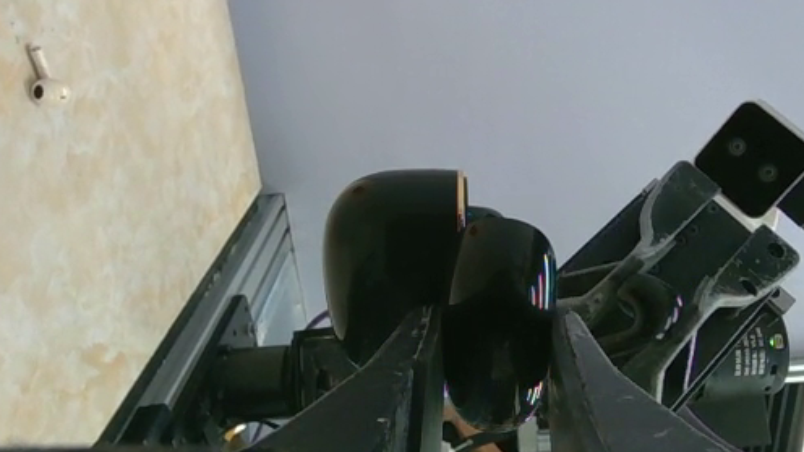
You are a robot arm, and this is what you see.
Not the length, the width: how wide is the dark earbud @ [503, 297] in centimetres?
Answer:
2.0
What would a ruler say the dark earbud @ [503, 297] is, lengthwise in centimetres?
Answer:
4.0
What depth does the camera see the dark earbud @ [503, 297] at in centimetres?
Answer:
12.8
